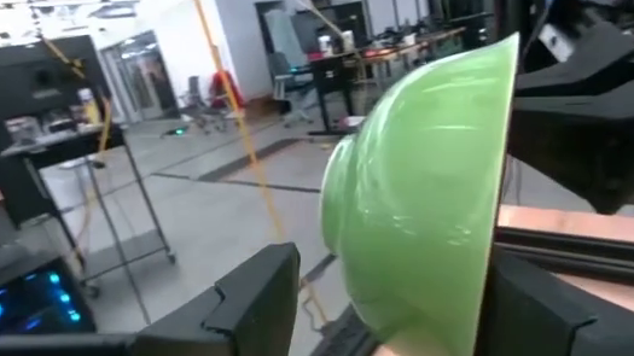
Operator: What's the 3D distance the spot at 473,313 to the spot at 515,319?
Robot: 11 millimeters
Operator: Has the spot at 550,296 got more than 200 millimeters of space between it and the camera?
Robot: no
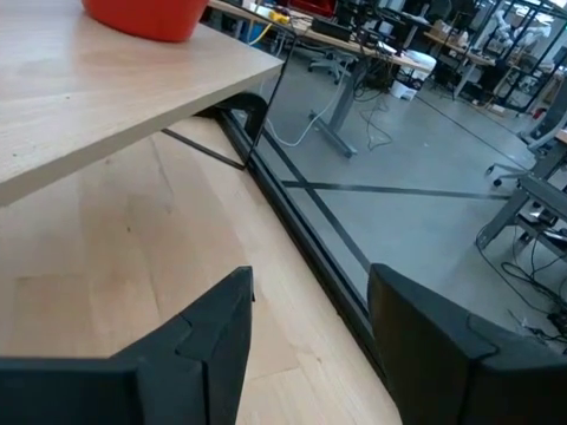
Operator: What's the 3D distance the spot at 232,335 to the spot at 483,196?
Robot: 3617 millimeters
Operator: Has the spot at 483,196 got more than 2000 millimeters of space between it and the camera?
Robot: yes
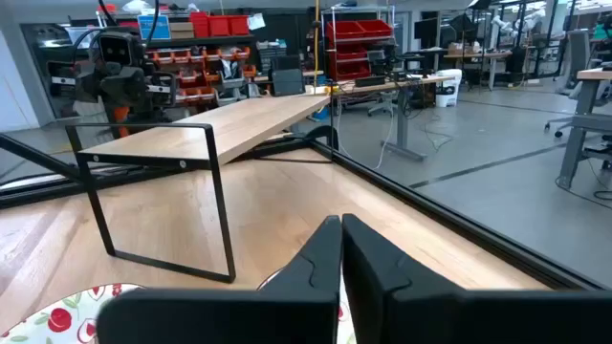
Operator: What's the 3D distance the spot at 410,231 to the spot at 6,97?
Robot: 5751 millimeters
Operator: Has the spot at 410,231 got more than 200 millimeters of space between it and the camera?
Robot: yes
